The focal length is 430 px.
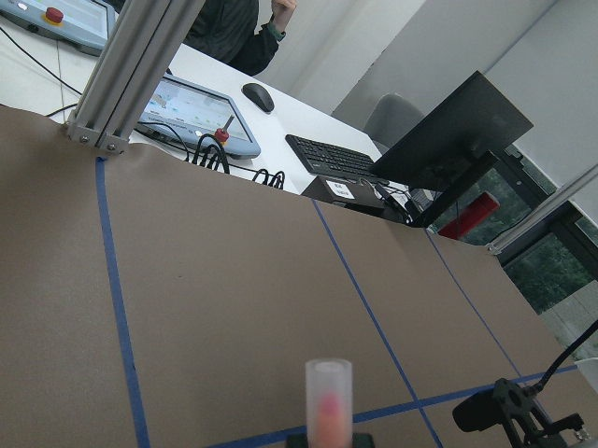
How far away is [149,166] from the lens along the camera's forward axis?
579mm

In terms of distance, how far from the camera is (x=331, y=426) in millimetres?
145

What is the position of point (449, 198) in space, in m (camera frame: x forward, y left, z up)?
(1.175, -0.409, 0.075)

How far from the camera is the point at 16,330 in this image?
1.115ft

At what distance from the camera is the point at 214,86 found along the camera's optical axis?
1159 mm

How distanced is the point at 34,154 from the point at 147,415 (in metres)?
0.30

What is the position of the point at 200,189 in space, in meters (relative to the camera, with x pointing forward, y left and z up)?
(0.617, 0.140, 0.051)

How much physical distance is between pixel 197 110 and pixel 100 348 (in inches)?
26.42

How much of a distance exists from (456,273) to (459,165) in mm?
345

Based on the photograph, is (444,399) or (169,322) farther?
(444,399)

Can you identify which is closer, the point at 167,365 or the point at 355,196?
the point at 167,365

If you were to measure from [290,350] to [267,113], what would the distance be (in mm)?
887

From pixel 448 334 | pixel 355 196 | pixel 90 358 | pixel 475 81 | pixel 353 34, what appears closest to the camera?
pixel 90 358

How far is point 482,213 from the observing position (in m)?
1.32

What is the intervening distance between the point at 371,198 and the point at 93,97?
76.9cm

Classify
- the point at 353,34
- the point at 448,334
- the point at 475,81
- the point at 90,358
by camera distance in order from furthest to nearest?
the point at 353,34, the point at 475,81, the point at 448,334, the point at 90,358

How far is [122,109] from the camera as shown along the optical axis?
51.0cm

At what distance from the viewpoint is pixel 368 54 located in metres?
2.27

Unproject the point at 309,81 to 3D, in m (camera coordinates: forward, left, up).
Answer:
(2.506, -0.062, 0.834)

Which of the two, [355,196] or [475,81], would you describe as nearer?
[475,81]

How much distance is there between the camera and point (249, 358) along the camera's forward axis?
18.43 inches

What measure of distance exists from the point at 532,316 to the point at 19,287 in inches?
47.68

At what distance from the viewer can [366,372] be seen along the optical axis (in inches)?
22.75
